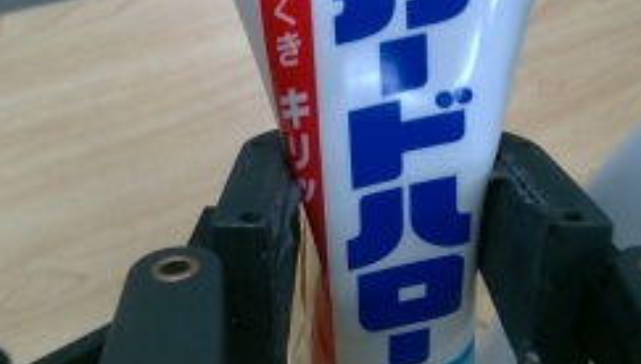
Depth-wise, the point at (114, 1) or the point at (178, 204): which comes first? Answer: The point at (178, 204).
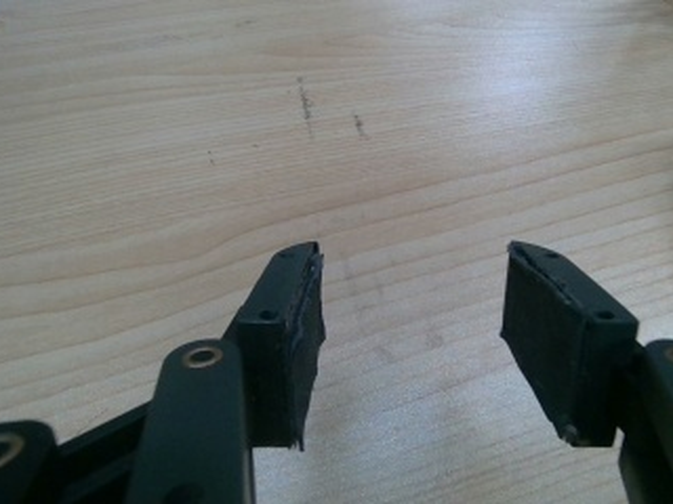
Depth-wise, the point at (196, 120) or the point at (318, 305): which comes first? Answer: The point at (318, 305).
